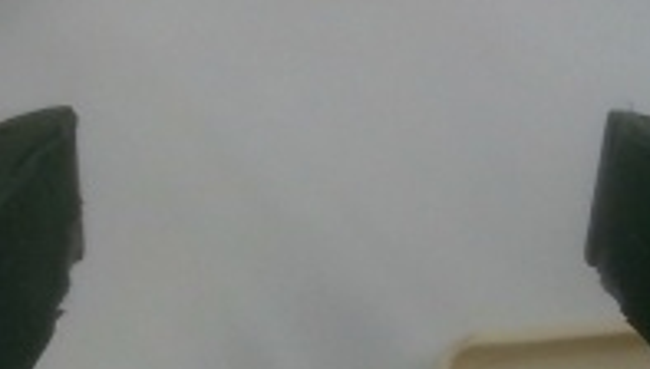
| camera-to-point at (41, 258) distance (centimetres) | 8.1 |
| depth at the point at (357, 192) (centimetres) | 22.6 |
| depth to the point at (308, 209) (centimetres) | 22.2 |
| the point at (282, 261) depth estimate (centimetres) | 21.0 |
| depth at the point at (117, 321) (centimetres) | 19.7 |
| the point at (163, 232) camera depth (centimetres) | 21.5 |
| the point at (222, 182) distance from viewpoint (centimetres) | 22.7 |
